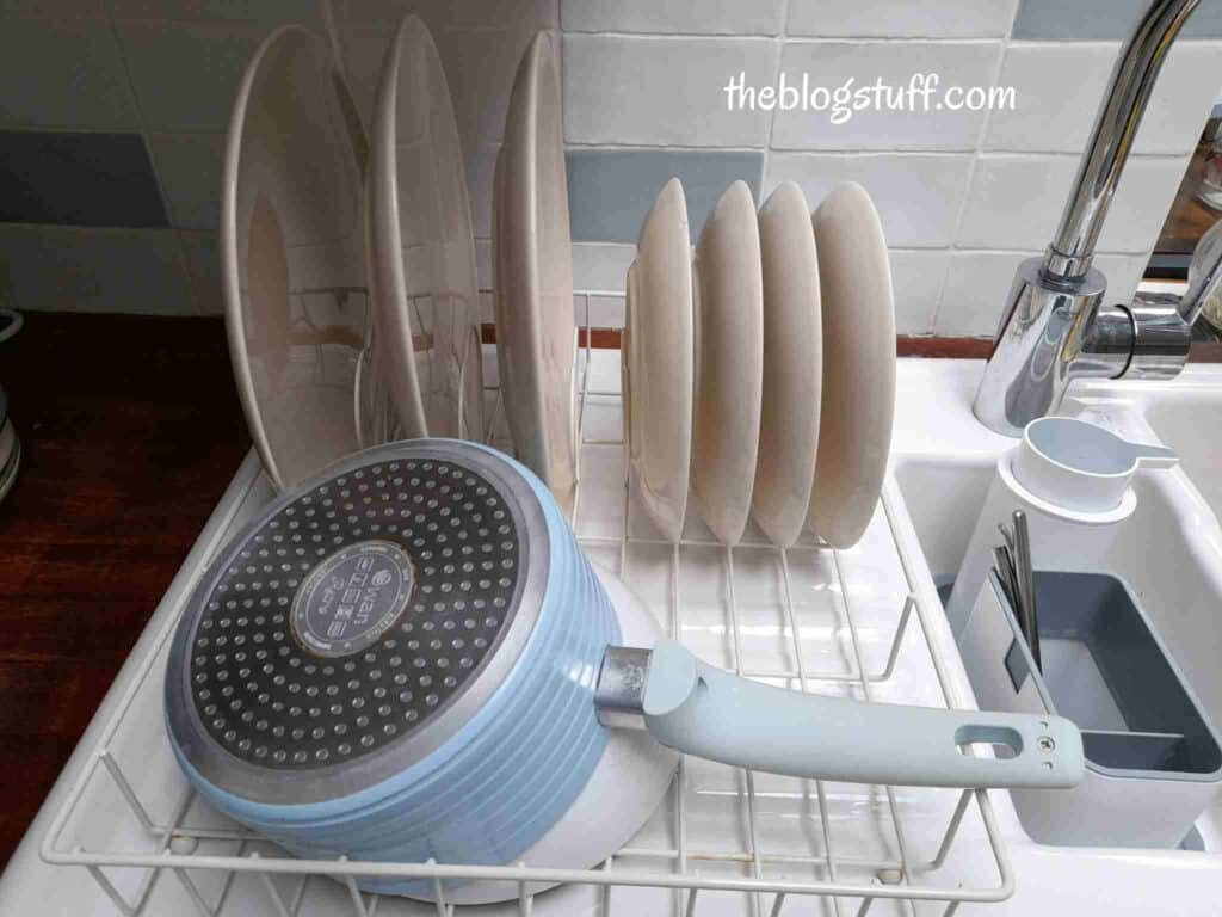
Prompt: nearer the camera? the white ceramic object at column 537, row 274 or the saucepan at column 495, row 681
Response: the saucepan

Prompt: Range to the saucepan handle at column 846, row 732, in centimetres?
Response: ~47 cm

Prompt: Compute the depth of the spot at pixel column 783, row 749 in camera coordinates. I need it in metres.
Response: ~0.47 m

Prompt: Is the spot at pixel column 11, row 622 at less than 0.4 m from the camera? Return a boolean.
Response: false

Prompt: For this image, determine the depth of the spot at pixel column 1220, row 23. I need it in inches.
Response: ~27 in

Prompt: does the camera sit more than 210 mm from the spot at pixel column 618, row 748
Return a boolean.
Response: true

